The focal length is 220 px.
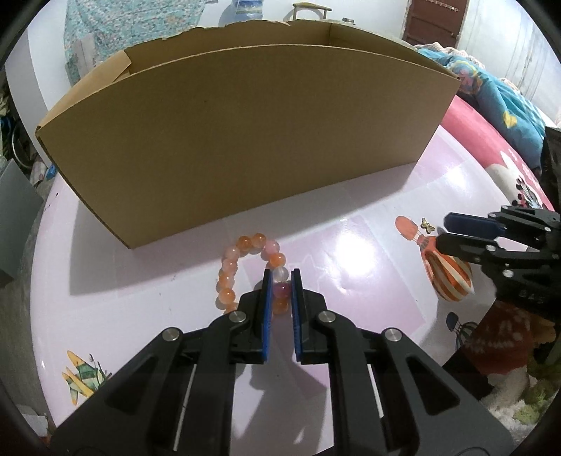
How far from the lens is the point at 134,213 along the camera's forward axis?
0.355ft

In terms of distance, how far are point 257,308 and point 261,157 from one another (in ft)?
0.261

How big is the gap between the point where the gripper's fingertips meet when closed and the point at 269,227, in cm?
3.9

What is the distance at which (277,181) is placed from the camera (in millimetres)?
143

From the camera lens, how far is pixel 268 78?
7.6 centimetres

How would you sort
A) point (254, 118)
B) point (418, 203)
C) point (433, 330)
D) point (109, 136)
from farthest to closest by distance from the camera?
1. point (418, 203)
2. point (433, 330)
3. point (254, 118)
4. point (109, 136)

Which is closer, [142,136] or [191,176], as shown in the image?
[142,136]

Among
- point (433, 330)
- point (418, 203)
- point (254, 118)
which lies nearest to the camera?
point (254, 118)

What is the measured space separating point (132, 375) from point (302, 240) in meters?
0.127

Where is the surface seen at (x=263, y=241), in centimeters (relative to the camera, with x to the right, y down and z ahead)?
(-1.2, 1.2, 14.3)

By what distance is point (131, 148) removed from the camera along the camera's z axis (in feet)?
0.248

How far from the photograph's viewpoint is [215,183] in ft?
0.393

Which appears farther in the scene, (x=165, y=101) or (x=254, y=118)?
(x=254, y=118)

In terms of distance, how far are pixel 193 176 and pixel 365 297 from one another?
0.127m

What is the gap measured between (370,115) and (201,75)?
10.4 cm

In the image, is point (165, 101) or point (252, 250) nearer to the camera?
point (165, 101)

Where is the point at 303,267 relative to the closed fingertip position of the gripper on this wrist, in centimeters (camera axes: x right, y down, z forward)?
(1.4, -0.7, 0.6)

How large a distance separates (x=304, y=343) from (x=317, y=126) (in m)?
0.108

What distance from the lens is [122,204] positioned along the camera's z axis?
3.87 inches

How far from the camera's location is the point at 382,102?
11.0 centimetres

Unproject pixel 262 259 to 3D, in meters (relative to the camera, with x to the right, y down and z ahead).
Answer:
(-0.012, 0.023, 0.138)

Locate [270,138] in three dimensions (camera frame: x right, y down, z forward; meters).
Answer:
(-0.006, -0.045, 0.108)

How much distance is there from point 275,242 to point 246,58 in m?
0.111

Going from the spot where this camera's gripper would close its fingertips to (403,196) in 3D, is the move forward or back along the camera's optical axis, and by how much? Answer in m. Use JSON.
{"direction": "forward", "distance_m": 0.045}

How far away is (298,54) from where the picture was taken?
70mm

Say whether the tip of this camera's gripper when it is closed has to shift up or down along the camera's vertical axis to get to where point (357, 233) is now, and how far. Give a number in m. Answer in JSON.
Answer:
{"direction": "up", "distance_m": 0.028}

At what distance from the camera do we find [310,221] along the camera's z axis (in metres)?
0.156
